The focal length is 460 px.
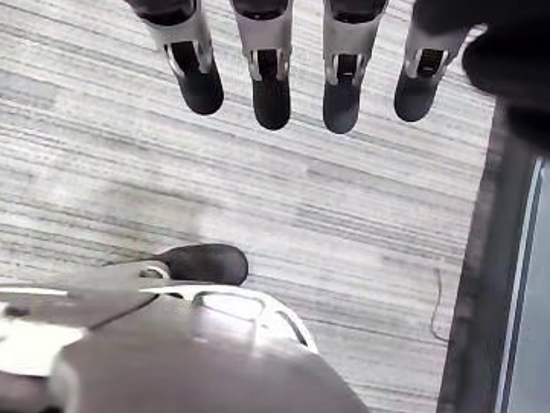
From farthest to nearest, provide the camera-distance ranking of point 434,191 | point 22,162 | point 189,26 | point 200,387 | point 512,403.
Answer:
point 434,191 > point 22,162 > point 512,403 > point 189,26 > point 200,387

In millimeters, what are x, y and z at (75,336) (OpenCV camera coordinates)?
(-47, 31, 114)

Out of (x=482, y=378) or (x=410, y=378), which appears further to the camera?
(x=410, y=378)

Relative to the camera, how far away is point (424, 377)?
0.594 meters

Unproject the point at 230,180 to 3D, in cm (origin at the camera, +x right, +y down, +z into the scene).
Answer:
(-5.2, -3.1, 57.9)

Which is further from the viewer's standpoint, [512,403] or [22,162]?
[22,162]

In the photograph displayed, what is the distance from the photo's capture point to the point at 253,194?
58.2 cm

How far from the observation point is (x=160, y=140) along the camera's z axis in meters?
0.572

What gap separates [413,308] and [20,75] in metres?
0.544

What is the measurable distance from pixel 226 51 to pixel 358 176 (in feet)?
0.743

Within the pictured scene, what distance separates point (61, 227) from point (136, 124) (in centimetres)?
14.4

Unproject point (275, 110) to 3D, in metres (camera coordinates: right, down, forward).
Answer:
(0.001, -0.036, 0.176)

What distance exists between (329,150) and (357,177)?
5.1 centimetres

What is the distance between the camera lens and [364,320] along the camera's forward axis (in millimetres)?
589

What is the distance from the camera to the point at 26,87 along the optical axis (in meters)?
0.555

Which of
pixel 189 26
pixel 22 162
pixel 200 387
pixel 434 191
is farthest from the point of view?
pixel 434 191

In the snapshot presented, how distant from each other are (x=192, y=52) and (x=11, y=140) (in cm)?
48.0

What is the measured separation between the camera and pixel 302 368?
10.3cm

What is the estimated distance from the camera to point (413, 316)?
1.965 feet

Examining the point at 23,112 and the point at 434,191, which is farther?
the point at 434,191

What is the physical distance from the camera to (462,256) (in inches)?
24.27

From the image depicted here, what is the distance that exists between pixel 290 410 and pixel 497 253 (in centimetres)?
54.8

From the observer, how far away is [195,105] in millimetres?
169
